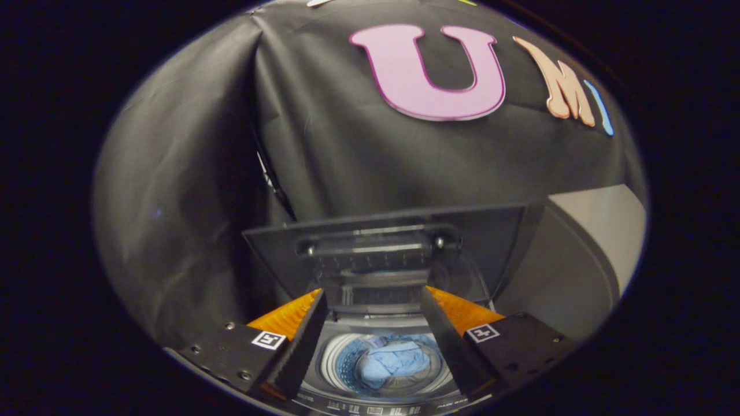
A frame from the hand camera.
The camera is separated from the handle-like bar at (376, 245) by 8 in.
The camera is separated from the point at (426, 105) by 11 in.
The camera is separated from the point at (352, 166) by 15 in.
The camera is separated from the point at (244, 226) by 11 in.
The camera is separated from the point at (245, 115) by 9 in.
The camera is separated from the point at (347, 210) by 17 in.
